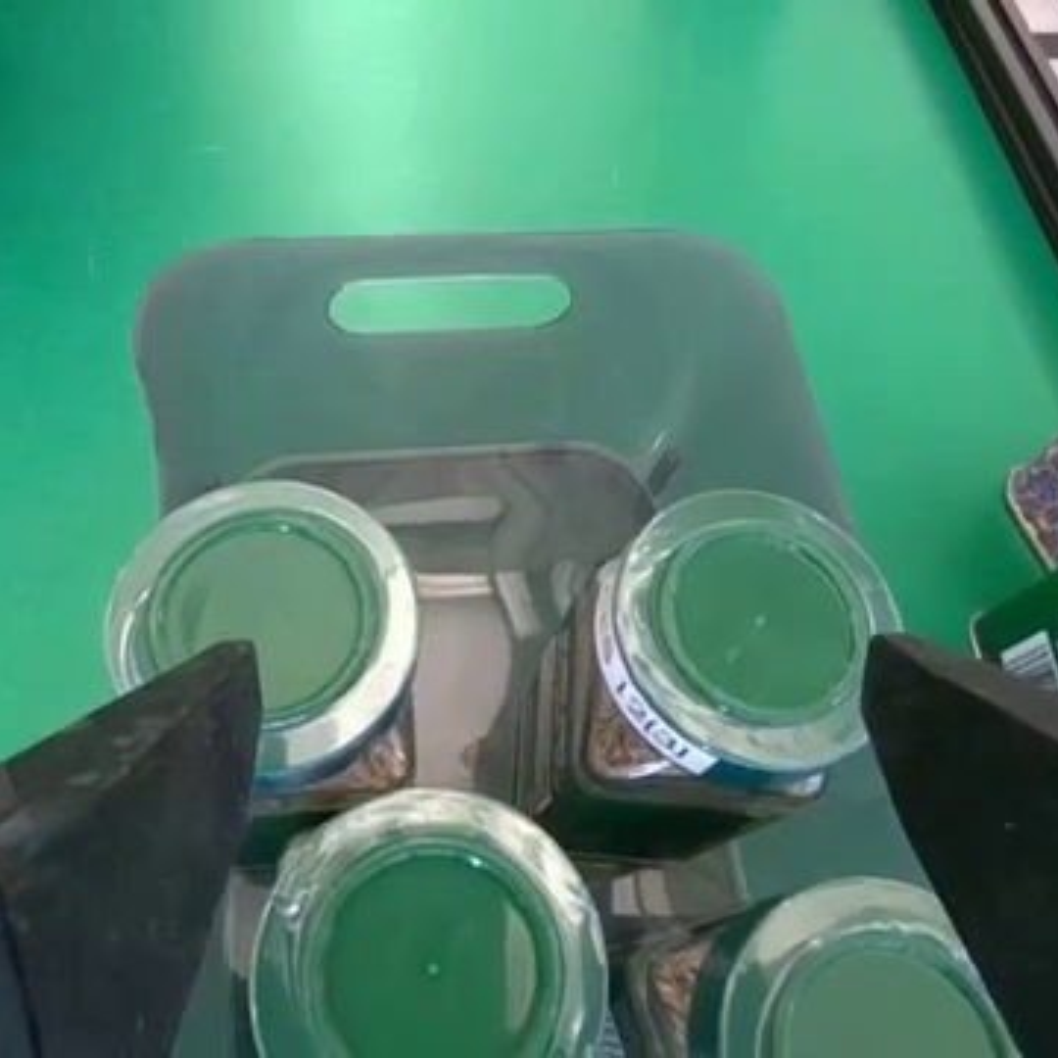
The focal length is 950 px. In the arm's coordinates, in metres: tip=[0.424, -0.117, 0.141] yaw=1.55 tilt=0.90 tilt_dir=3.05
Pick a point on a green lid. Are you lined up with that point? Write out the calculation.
Green lid: at (271, 571)
Going straight down, the gripper lands at: (445, 898)
Error right in the image ≈ -0.036 m
Error up in the image ≈ 0.025 m
Image right, in the arm's axes = (cos(yaw), sin(yaw)) = (cos(1.55), sin(1.55)) = (0.021, 1.000)
Image up, in the arm's axes = (-sin(yaw), cos(yaw)) = (-1.000, 0.021)
Move = error right · image right + error up · image up = -0.036 · (0.021, 1.000) + 0.025 · (-1.000, 0.021) = (-0.026, -0.035) m
Target = tip + move = (0.424, -0.117) + (-0.026, -0.035) = (0.398, -0.152) m
Length of the move = √((-0.026)² + (-0.035)²) = 0.044 m
Lined up (within 0.02 m)? 0.044 ≥ 0.02, so no
